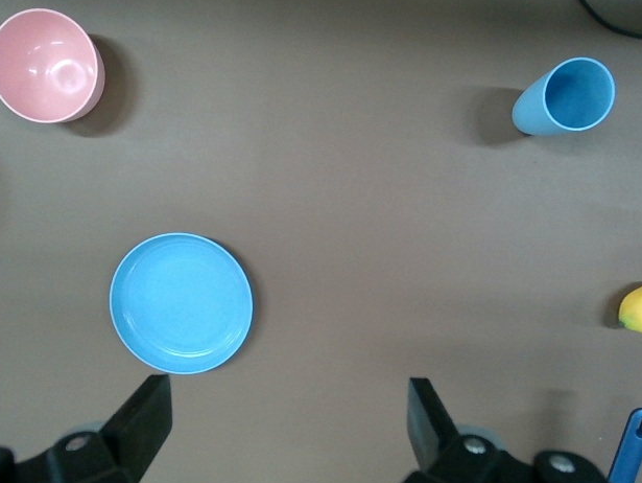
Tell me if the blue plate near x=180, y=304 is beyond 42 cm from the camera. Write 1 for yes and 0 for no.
1
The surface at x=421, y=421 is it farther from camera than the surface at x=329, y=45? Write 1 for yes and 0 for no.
0
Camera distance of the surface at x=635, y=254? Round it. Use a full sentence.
From the lens, the surface at x=635, y=254 is about 55 cm away.
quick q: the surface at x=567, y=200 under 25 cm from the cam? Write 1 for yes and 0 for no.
0
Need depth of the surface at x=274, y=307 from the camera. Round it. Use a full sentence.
The distance from the camera to the surface at x=274, y=307 is 57 cm.
